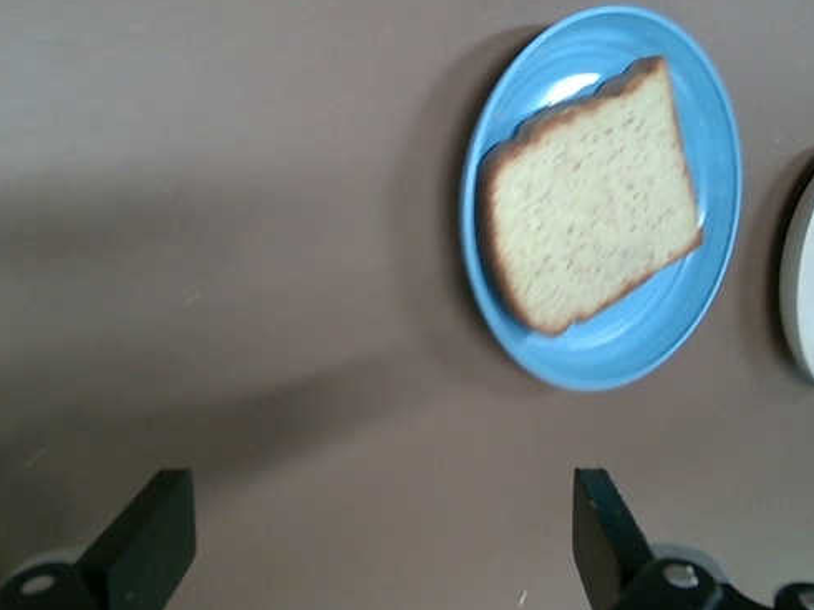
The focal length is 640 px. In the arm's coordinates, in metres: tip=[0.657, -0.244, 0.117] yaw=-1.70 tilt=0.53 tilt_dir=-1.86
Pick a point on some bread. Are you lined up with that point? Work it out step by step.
Bread: at (589, 206)
Going straight down, the gripper lands at: (254, 346)
Offset right in the image ≈ 0.168 m
Offset up in the image ≈ 0.050 m
Image right, in the arm's axes = (cos(yaw), sin(yaw)) = (cos(-1.70), sin(-1.70)) = (-0.129, -0.992)
Image up, in the arm's axes = (-sin(yaw), cos(yaw)) = (0.992, -0.129)
Move = offset right * image right + offset up * image up = 0.168 * (-0.129, -0.992) + 0.050 * (0.992, -0.129) = (0.028, -0.173) m
Goal = tip + move = (0.657, -0.244) + (0.028, -0.173) = (0.685, -0.417) m
Length of the move = sqrt(0.028^2 + (-0.173)^2) = 0.175 m
Lined up (within 0.02 m)? 0.175 >= 0.02, so no
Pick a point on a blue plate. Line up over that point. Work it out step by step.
Blue plate: at (610, 348)
Going straight down, the gripper lands at: (254, 346)
Offset right in the image ≈ 0.196 m
Offset up in the image ≈ -0.034 m
Image right, in the arm's axes = (cos(yaw), sin(yaw)) = (cos(-1.70), sin(-1.70)) = (-0.129, -0.992)
Image up, in the arm's axes = (-sin(yaw), cos(yaw)) = (0.992, -0.129)
Move = offset right * image right + offset up * image up = 0.196 * (-0.129, -0.992) + (-0.034) * (0.992, -0.129) = (-0.059, -0.190) m
Goal = tip + move = (0.657, -0.244) + (-0.059, -0.190) = (0.598, -0.434) m
Length of the move = sqrt((-0.059)^2 + (-0.190)^2) = 0.199 m
Lined up to begin with (within 0.02 m)? 0.199 >= 0.02, so no
